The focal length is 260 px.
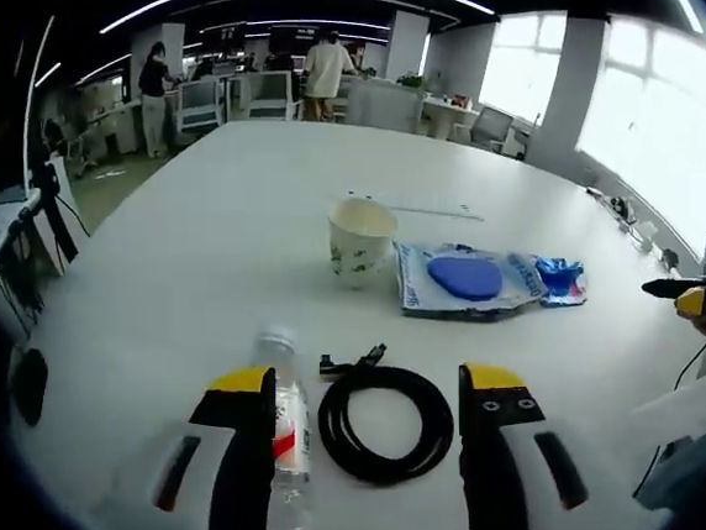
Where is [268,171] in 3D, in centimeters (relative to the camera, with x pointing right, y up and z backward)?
(-17.8, 19.3, -49.8)

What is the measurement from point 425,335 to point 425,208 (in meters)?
0.269

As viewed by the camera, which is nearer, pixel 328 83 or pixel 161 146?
pixel 328 83

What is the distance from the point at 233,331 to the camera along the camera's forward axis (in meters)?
0.230

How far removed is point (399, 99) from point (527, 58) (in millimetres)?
2731

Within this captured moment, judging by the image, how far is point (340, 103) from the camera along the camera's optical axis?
2.275m

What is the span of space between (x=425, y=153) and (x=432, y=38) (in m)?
6.152

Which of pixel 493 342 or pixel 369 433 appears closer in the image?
pixel 369 433

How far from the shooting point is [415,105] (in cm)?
131.8

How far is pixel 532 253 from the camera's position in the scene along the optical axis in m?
0.392

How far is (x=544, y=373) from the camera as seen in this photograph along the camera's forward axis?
219 millimetres

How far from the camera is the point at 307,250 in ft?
1.086

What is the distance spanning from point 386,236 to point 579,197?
45.46 inches

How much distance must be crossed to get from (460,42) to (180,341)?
5.949 m

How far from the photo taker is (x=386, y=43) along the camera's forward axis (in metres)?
4.180

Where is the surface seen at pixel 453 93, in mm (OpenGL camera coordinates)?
(1944, 3375, -4048)

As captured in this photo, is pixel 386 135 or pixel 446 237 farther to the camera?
pixel 386 135

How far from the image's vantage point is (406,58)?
13.717 ft

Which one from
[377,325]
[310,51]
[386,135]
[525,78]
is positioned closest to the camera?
[377,325]

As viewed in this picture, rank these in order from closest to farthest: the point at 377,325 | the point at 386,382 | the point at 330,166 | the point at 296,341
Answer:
the point at 386,382 < the point at 296,341 < the point at 377,325 < the point at 330,166

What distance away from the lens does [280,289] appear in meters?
0.278

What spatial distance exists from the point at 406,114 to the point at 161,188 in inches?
54.86

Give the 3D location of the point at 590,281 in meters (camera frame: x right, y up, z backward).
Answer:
(0.472, -0.039, -0.358)
